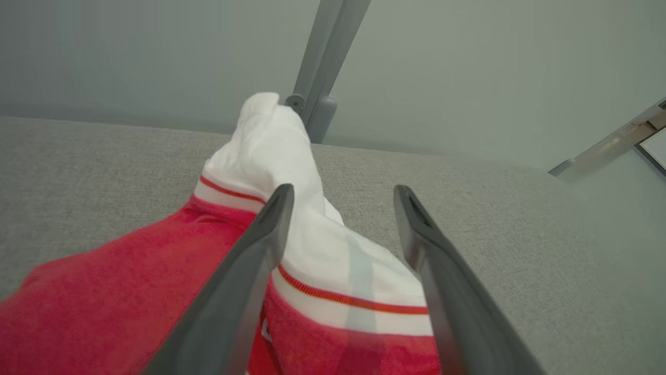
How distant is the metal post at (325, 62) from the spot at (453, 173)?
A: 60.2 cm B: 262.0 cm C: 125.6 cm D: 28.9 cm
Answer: D: 28.9 cm
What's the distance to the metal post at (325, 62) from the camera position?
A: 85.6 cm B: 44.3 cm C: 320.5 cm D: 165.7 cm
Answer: B: 44.3 cm
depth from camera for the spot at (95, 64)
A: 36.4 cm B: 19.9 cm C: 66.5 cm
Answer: A: 36.4 cm
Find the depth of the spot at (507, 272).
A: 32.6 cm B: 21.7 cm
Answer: B: 21.7 cm
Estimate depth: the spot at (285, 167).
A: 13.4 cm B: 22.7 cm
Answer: A: 13.4 cm
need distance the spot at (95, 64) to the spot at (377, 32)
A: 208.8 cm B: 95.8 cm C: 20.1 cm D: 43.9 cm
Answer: D: 43.9 cm
